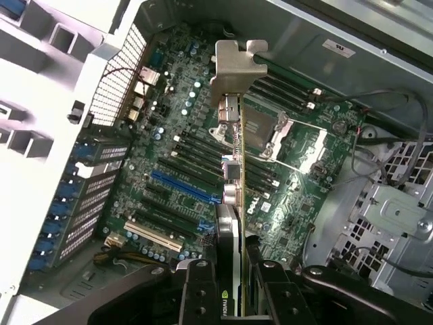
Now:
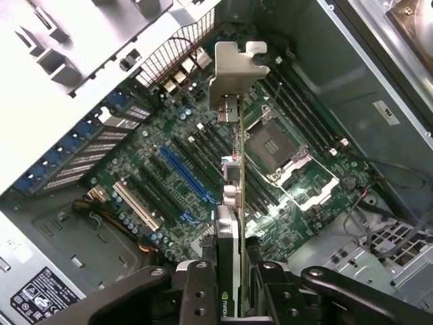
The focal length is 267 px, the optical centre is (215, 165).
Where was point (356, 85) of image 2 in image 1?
[299, 36]
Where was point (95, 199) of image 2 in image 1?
[113, 246]
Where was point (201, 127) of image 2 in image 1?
[178, 139]
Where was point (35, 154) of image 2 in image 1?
[33, 233]
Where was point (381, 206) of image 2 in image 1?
[382, 135]
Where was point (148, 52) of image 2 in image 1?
[89, 97]
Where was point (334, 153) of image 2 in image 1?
[312, 106]
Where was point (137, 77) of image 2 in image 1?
[96, 122]
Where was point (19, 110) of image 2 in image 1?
[14, 196]
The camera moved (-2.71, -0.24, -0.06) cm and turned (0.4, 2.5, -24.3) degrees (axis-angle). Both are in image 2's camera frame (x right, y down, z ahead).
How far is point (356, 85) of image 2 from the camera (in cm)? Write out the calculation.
Same point in image 1: (299, 36)
Lens distortion: small
Without the rotation = (299, 36) rotated by (-0.4, -2.5, 24.3) degrees = (331, 83)
Parallax in x = 331 - 356 = -25 px
Pixels from centre = 331 - 215 = 116 px
Depth = (focal length · move right - pixels from centre · move ahead) / parallax = (267 · (-2.71) - 116 · (-0.06)) / (-25) = (-723.57 - (-6.96)) / (-25) = -716.61 / (-25) = 28.7 cm
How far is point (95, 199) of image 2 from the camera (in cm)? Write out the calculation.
Same point in image 1: (113, 246)
Lens distortion: small
Without the rotation = (113, 246) rotated by (-0.4, -2.5, 24.3) degrees = (74, 197)
Parallax in x = 74 - 95 = -21 px
Pixels from centre = 74 - 215 = -141 px
Depth = (focal length · move right - pixels from centre · move ahead) / parallax = (267 · (-2.71) - (-141) · (-0.06)) / (-21) = (-723.57 - 8.46) / (-21) = -732.03 / (-21) = 34.9 cm
